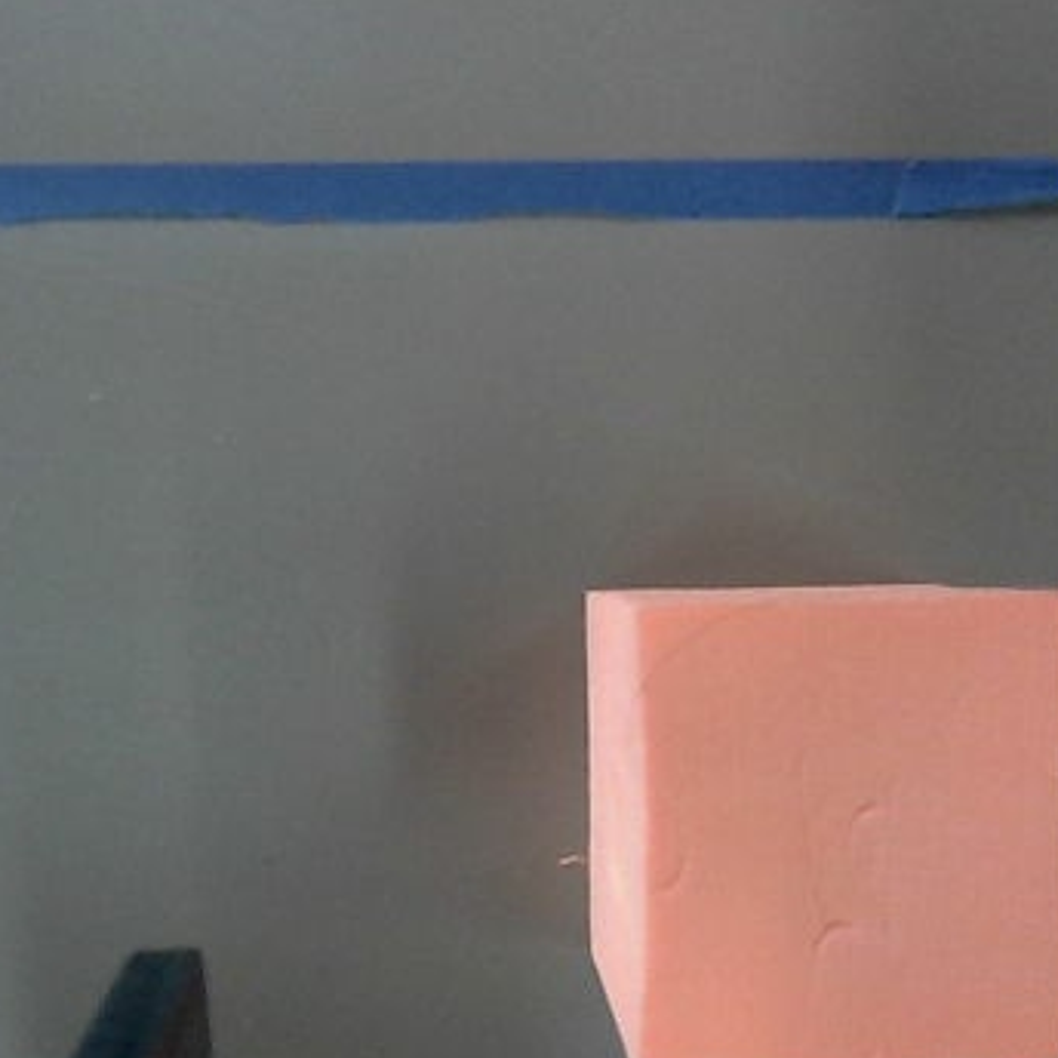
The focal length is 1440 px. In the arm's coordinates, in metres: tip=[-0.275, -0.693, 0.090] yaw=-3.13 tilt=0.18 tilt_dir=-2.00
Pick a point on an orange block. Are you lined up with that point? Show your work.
Orange block: at (831, 878)
Spot straight below the gripper: (603, 914)
Gap right in the picture ≈ 0.028 m
Gap up in the picture ≈ 0.007 m
Picture right, in the arm's axes = (cos(yaw), sin(yaw)) = (cos(-3.13), sin(-3.13)) = (-1.000, -0.012)
Picture up, in the arm's axes = (-sin(yaw), cos(yaw)) = (0.012, -1.000)
Move = gap right × picture right + gap up × picture up = 0.028 × (-1.000, -0.012) + 0.007 × (0.012, -1.000) = (-0.028, -0.007) m
Goal = tip + move = (-0.275, -0.693) + (-0.028, -0.007) = (-0.303, -0.700) m
Distance to move = √((-0.028)² + (-0.007)²) = 0.029 m
Lined up (within 0.02 m)? 0.029 ≥ 0.02, so no
